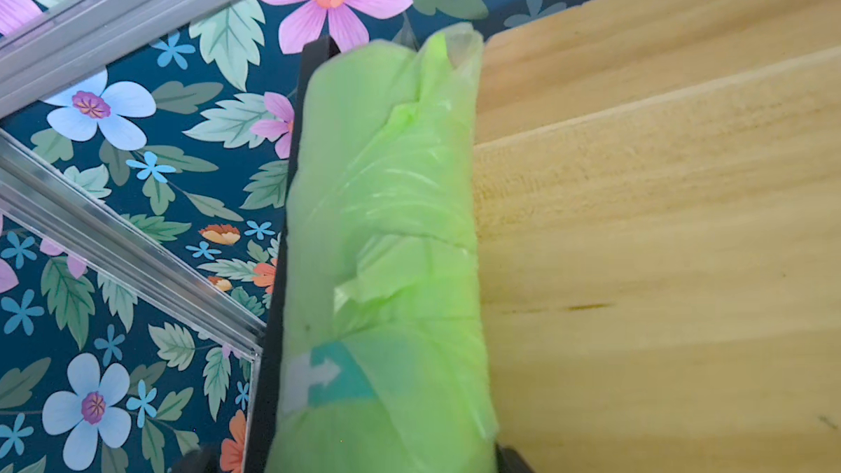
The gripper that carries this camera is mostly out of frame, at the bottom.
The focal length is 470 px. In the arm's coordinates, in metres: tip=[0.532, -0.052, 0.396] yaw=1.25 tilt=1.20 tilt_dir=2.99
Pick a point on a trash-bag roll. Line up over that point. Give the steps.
Trash-bag roll: at (383, 292)
Spot straight below the gripper: (357, 471)
Error right in the picture ≈ 0.014 m
Error up in the picture ≈ 0.025 m
Picture right, in the arm's axes = (cos(yaw), sin(yaw)) = (cos(1.25), sin(1.25)) = (0.315, 0.949)
Picture up, in the arm's axes = (-sin(yaw), cos(yaw)) = (-0.949, 0.315)
Move = error right * picture right + error up * picture up = 0.014 * (0.315, 0.949) + 0.025 * (-0.949, 0.315) = (-0.019, 0.021) m
Target = tip + move = (0.532, -0.052) + (-0.019, 0.021) = (0.513, -0.031) m
Length of the move = sqrt((-0.019)^2 + 0.021^2) = 0.028 m
Lined up before moving (within 0.02 m)? 0.028 >= 0.02, so no
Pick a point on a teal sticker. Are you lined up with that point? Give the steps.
Teal sticker: at (325, 376)
Spot straight below the gripper: (357, 471)
Error right in the picture ≈ 0.003 m
Error up in the picture ≈ 0.010 m
Picture right, in the arm's axes = (cos(yaw), sin(yaw)) = (cos(1.25), sin(1.25)) = (0.315, 0.949)
Picture up, in the arm's axes = (-sin(yaw), cos(yaw)) = (-0.949, 0.315)
Move = error right * picture right + error up * picture up = 0.003 * (0.315, 0.949) + 0.010 * (-0.949, 0.315) = (-0.009, 0.006) m
Target = tip + move = (0.532, -0.052) + (-0.009, 0.006) = (0.523, -0.046) m
Length of the move = sqrt((-0.009)^2 + 0.006^2) = 0.011 m
Lined up (within 0.02 m)? 0.011 < 0.02, so yes
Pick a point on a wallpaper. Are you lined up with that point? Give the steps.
Wallpaper: at (57, 306)
Spot straight below the gripper: (357, 471)
Error right in the picture ≈ -0.342 m
Error up in the picture ≈ 0.176 m
Picture right, in the arm's axes = (cos(yaw), sin(yaw)) = (cos(1.25), sin(1.25)) = (0.315, 0.949)
Picture up, in the arm's axes = (-sin(yaw), cos(yaw)) = (-0.949, 0.315)
Move = error right * picture right + error up * picture up = -0.342 * (0.315, 0.949) + 0.176 * (-0.949, 0.315) = (-0.275, -0.269) m
Target = tip + move = (0.532, -0.052) + (-0.275, -0.269) = (0.257, -0.321) m
Length of the move = sqrt((-0.275)^2 + (-0.269)^2) = 0.385 m
Lined up (within 0.02 m)? 0.385 >= 0.02, so no
